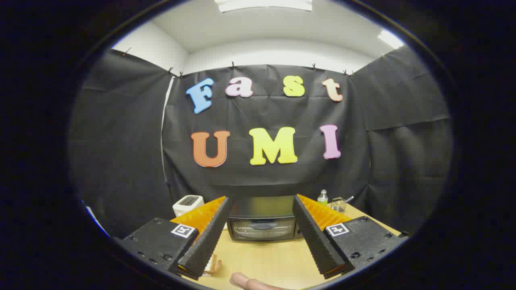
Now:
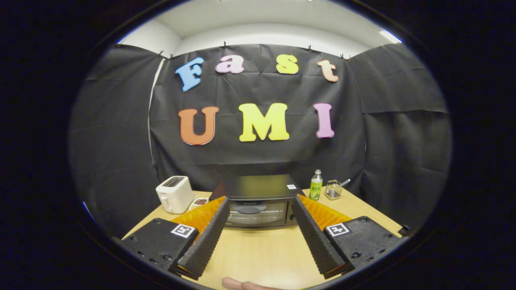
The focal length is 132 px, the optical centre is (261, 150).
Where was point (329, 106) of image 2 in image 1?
[334, 127]
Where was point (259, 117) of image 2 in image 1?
[269, 142]
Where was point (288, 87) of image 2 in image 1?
[295, 110]
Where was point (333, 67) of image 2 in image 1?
[337, 86]
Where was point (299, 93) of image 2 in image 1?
[306, 116]
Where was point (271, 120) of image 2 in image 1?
[279, 144]
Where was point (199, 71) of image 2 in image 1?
[209, 94]
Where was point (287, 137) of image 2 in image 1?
[295, 160]
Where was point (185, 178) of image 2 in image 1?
[200, 197]
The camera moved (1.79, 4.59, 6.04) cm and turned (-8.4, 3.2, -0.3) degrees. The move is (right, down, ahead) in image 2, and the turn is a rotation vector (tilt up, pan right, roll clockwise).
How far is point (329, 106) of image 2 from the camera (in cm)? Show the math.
Match in image 1: (334, 127)
Lens distortion: too large to triangulate
Depth ≈ 91.2 cm
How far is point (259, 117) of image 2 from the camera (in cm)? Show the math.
Match in image 1: (269, 142)
Lens distortion: too large to triangulate
Depth ≈ 90.4 cm
